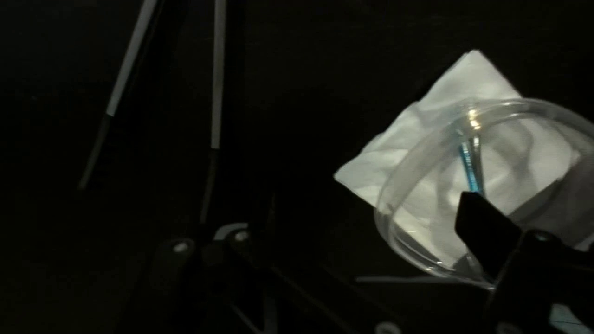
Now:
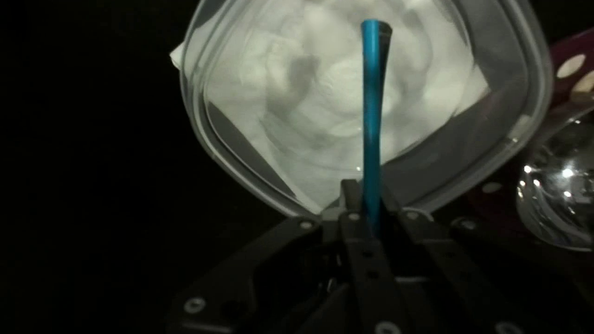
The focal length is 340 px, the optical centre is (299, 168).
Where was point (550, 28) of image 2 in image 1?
out of view
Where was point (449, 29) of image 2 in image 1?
[534, 126]
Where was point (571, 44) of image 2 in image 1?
out of view
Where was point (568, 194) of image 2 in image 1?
out of view
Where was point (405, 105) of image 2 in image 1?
[505, 178]
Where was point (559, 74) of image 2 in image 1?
out of view
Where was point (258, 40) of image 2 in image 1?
[388, 156]
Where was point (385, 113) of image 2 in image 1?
[489, 185]
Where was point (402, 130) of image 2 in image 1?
[505, 195]
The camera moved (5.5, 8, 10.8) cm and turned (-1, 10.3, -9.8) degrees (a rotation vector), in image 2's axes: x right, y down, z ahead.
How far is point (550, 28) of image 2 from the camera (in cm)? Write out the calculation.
In image 1: out of view, so can't triangulate
Depth ~ 22.8 cm
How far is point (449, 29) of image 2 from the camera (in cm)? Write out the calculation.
In image 1: (534, 126)
Lens distortion: small
With the camera's turn undone = (534, 126) rotated by (1, -10.3, 9.8) degrees = (457, 156)
Parallax in y = 156 - 29 = 127 px
Pixels from centre = 156 - 168 = -12 px
Depth = (focal length * move down - pixels from centre * move ahead) / parallax = (340 * 8 - (-12) * 10.8) / 127 = (2720 - (-129.6)) / 127 = 2849.6 / 127 = 22.4 cm
